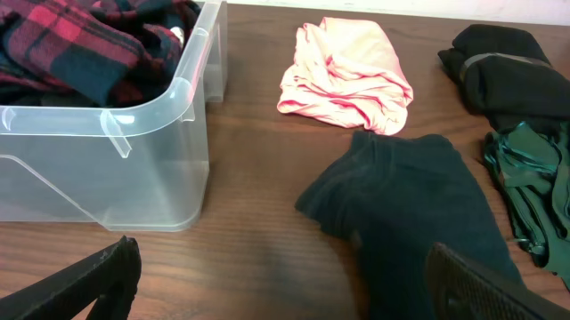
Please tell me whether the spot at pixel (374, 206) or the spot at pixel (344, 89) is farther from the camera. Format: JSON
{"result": "spot at pixel (344, 89)"}
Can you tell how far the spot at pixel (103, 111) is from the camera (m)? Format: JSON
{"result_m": 0.126}
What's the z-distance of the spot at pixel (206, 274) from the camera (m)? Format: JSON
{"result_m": 0.213}
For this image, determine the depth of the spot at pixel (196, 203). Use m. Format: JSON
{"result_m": 0.232}
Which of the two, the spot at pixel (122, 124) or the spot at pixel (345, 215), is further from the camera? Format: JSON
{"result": "spot at pixel (345, 215)"}
